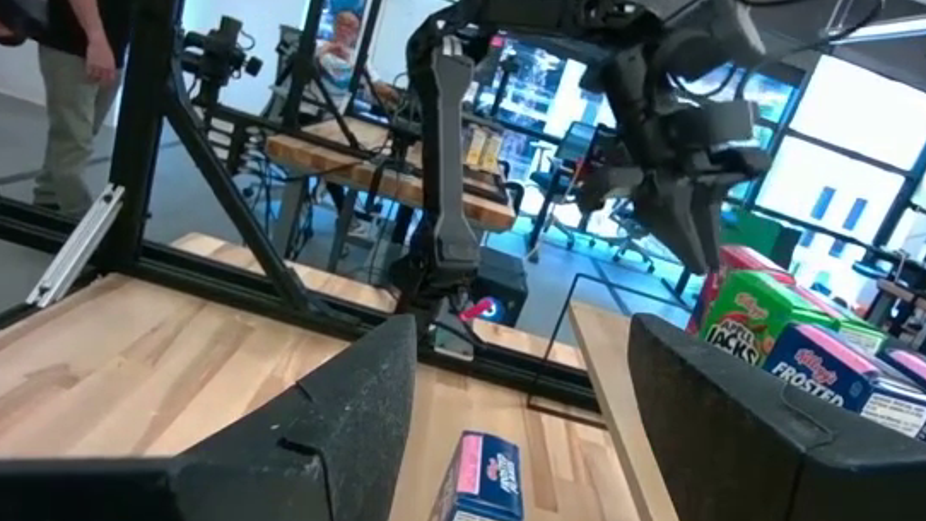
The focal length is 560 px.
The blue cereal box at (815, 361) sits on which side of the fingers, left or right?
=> right
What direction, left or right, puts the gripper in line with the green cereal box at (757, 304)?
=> right
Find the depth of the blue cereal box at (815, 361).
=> ~31.3cm
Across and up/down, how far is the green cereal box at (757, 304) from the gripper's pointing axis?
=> 19.9cm to the right and 13.5cm down
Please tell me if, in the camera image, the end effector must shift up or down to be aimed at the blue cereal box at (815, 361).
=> down
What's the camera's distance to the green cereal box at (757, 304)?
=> ~42.3cm
